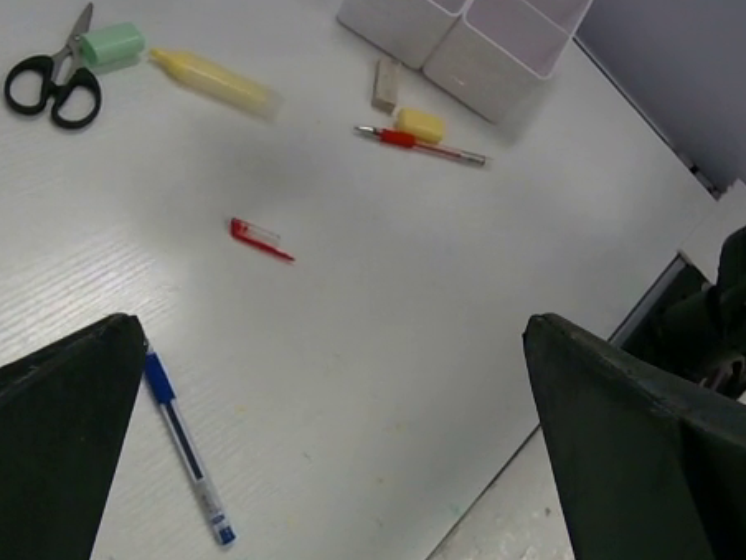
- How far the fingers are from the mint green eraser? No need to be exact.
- around 37 cm
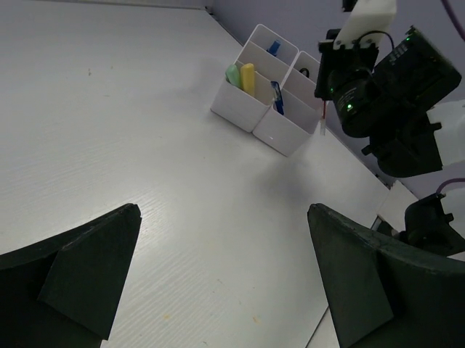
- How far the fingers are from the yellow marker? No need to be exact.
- around 38 cm
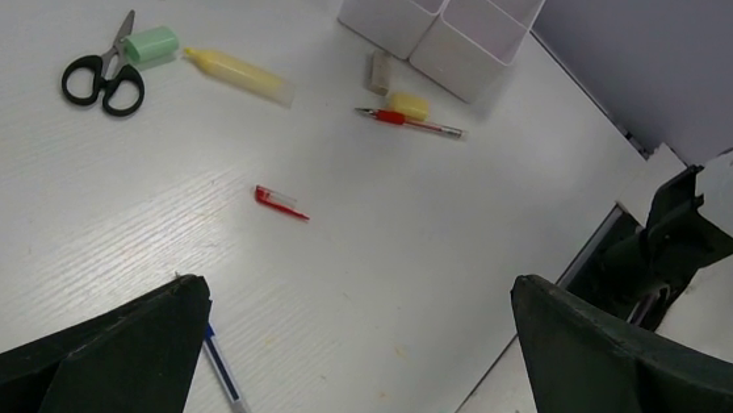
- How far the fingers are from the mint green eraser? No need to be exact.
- around 38 cm
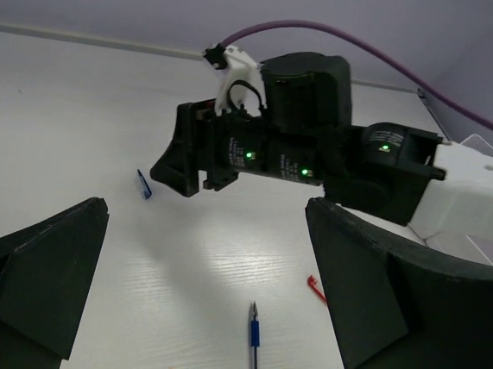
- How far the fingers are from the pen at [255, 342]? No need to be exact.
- around 32 cm
